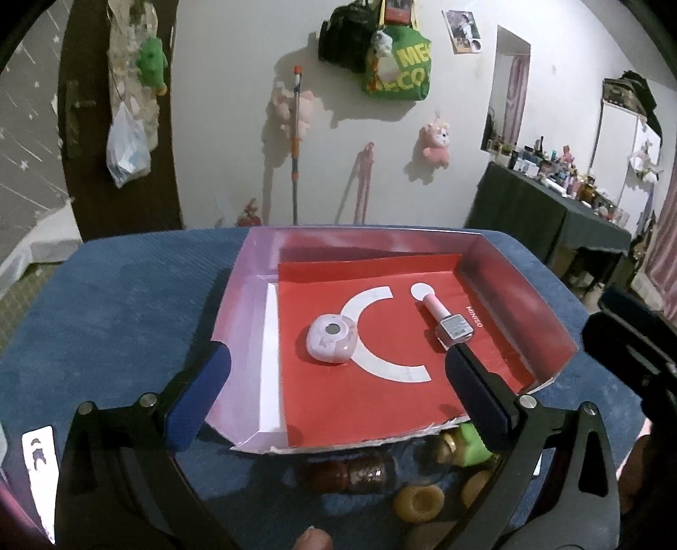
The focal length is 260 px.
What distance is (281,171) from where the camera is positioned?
1.292 m

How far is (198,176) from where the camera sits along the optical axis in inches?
48.69

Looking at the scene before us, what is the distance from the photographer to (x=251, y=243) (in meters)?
0.289

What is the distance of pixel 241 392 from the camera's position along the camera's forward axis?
0.192 m

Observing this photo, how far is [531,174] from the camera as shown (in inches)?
47.88

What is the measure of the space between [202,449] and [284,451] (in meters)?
0.081

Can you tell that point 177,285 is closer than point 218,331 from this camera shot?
No

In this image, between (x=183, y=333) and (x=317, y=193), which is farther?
(x=317, y=193)

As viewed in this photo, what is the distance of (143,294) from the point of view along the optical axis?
10.77 inches

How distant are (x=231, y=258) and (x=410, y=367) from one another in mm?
274

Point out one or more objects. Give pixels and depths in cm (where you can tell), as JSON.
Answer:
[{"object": "round pink compact", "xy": [332, 337], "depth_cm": 22.9}, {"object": "cluttered dresser", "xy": [550, 203], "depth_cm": 88.6}, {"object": "green toy", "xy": [472, 444], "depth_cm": 13.9}, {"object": "shallow pink box", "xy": [237, 305], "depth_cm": 23.3}, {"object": "pink nail-polish bottle", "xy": [449, 322], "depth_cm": 25.7}, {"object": "clear bottle", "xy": [364, 470]}]

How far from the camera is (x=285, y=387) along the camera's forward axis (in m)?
0.207

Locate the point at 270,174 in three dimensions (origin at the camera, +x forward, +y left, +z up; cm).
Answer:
(129.6, 34.8, 50.9)

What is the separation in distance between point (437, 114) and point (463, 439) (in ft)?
4.813

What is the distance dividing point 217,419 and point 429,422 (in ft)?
0.547

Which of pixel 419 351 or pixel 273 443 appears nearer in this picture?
pixel 273 443

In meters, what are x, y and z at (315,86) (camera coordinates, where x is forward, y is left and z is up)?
(1.035, 0.102, 0.887)

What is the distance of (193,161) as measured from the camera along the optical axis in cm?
118.2
